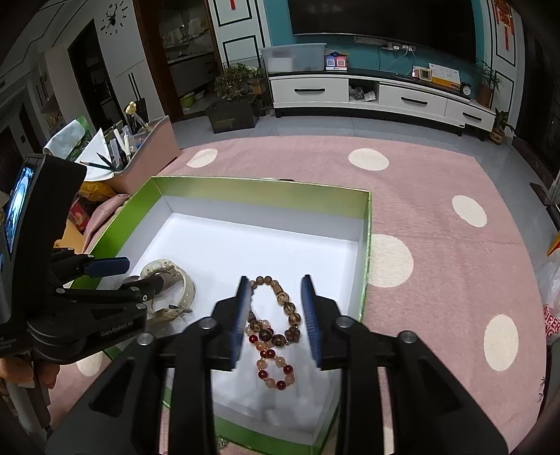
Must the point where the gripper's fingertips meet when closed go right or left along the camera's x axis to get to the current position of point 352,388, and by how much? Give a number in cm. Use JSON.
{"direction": "right", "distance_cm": 2.0}

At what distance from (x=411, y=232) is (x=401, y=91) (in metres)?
1.58

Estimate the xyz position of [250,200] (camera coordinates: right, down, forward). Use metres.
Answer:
(-0.028, -0.029, 0.229)

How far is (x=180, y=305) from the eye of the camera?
18.7 centimetres

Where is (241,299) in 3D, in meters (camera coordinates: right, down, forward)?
(-0.016, 0.034, 0.095)

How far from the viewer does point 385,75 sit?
1172mm

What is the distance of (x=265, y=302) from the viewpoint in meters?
0.20

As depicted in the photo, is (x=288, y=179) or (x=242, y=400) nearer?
(x=242, y=400)

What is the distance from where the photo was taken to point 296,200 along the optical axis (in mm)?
208

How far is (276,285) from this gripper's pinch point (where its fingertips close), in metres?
0.07

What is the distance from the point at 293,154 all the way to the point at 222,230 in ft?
0.64

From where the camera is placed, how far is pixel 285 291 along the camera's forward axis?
0.661 feet

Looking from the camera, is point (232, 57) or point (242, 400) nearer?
point (242, 400)

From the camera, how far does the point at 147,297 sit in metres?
0.15

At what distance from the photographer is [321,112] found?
5.000 ft

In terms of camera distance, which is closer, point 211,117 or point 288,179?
point 288,179

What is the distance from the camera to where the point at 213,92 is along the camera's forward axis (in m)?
2.94

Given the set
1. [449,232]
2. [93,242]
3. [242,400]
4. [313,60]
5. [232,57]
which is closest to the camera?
[242,400]

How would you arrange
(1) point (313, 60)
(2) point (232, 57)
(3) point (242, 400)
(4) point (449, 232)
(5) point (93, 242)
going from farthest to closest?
(2) point (232, 57) > (1) point (313, 60) > (5) point (93, 242) > (4) point (449, 232) > (3) point (242, 400)

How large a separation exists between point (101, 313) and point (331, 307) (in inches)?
4.95

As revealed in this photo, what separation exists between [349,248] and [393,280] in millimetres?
59

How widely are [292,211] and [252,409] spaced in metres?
0.19

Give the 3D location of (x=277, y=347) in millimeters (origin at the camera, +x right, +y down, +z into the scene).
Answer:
(0, 101, 162)

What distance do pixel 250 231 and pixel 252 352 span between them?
0.460 feet

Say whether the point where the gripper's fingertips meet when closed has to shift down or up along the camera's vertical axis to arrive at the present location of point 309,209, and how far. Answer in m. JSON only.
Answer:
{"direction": "up", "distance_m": 0.054}

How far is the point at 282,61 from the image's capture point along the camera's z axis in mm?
1255

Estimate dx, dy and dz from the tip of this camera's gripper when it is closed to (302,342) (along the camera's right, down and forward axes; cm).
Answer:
(2.1, 6.3, 3.6)
